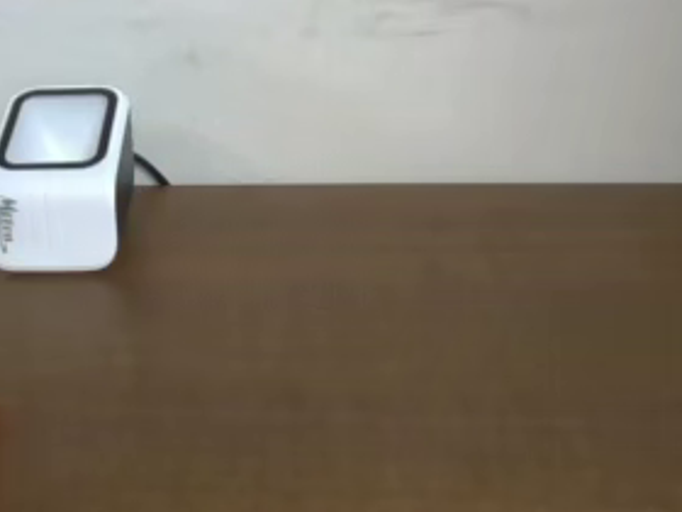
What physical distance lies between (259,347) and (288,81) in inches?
9.70

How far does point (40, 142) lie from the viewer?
1.635 feet

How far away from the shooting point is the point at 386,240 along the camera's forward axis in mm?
546

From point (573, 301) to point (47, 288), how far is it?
0.31 m

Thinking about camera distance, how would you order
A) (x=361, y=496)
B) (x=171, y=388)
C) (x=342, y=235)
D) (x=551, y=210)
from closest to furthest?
(x=361, y=496) < (x=171, y=388) < (x=342, y=235) < (x=551, y=210)

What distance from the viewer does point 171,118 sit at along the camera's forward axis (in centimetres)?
60.4

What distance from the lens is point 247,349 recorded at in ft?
1.39

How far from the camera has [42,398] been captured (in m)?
0.38

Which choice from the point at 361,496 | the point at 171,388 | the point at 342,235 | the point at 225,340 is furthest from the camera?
the point at 342,235

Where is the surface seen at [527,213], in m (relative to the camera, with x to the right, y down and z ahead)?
(0.128, -0.030, 0.586)

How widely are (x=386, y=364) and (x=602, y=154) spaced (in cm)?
30.9

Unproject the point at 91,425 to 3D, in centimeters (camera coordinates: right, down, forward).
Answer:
(-11.9, 8.1, 36.3)

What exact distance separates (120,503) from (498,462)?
164 mm

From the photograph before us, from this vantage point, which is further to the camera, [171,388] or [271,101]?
[271,101]

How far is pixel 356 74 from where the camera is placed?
0.60 metres

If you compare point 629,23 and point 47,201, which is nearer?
point 47,201

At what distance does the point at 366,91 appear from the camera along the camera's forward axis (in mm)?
604

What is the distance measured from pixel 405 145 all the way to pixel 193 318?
25.1cm

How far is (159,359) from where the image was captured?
1.359 feet

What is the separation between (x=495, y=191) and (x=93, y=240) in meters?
0.30

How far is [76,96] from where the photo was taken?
1.745 feet

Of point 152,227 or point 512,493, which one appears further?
point 152,227

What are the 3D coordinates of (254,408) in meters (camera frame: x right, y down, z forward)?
(-0.043, 0.074, 0.380)
